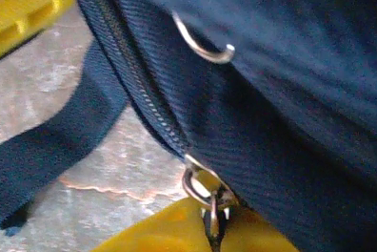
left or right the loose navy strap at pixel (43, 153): Left.
